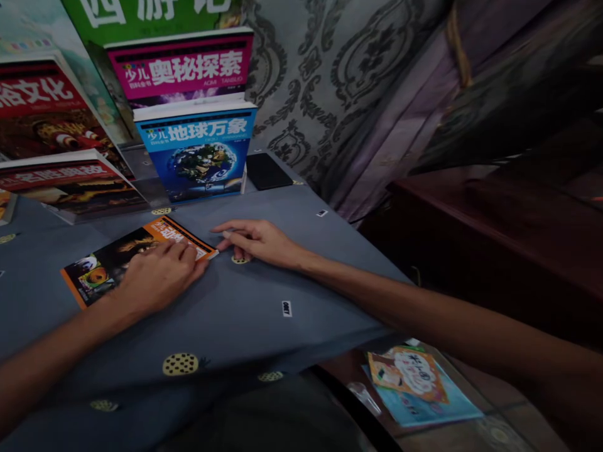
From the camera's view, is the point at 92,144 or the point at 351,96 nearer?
the point at 92,144

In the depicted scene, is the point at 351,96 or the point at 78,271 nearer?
the point at 78,271

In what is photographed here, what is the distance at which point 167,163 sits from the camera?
0.807 ft

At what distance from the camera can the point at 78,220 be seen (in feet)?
0.830

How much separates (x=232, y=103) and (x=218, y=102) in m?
0.018

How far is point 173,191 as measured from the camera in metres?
0.303

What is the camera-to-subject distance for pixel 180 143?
0.228m

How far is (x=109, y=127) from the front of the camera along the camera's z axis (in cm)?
20.6

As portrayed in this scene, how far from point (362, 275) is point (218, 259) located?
0.178 m

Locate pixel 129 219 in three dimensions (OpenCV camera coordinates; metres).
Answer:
(-0.310, -0.015, 0.288)

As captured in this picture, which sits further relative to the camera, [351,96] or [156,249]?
[351,96]

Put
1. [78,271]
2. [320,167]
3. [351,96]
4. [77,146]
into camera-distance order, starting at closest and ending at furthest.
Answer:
1. [77,146]
2. [78,271]
3. [351,96]
4. [320,167]

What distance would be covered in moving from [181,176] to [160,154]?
0.202 ft

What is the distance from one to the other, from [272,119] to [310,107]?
0.120 metres

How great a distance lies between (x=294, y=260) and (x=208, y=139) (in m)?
0.237

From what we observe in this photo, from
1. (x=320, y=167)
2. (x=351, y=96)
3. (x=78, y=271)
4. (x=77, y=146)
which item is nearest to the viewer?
(x=77, y=146)

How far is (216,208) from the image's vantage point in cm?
35.7

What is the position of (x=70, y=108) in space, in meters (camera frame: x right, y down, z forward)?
(-0.243, -0.181, 0.137)

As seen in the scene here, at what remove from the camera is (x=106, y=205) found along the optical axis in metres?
0.257

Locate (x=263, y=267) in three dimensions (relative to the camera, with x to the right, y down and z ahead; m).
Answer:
(-0.052, 0.084, 0.305)

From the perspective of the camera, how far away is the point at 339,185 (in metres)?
1.047

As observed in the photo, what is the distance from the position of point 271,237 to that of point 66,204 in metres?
0.352

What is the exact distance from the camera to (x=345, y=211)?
3.798 ft
